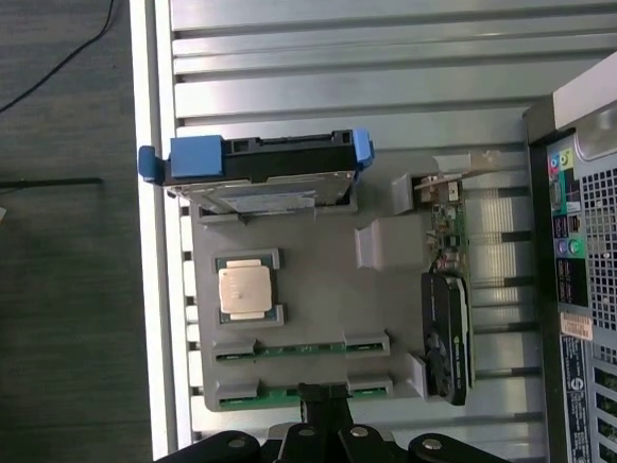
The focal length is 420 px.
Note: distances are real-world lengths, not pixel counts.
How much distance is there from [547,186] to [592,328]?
119 millimetres

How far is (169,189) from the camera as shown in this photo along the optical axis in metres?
0.22

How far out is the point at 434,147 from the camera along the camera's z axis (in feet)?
1.23

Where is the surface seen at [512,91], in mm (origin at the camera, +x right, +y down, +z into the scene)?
(181, -124, 375)

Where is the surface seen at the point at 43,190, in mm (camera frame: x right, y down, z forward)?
(-792, -122, 1231)

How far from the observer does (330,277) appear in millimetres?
360

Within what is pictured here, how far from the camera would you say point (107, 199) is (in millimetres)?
1223

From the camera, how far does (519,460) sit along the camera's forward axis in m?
0.36

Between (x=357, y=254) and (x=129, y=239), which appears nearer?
(x=357, y=254)

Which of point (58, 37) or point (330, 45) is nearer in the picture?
point (330, 45)

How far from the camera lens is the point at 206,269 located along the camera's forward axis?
362 millimetres

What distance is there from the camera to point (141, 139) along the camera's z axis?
0.38 meters

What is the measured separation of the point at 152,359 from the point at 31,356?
1100 millimetres

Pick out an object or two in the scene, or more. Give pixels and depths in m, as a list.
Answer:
- ram [298, 350]: 0.346 m
- grey holder [388, 246]: 0.224 m

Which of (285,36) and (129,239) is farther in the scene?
(129,239)

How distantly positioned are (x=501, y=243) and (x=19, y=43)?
1512 mm

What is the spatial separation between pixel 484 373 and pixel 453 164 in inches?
7.33

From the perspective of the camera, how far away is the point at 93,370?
1.19 m
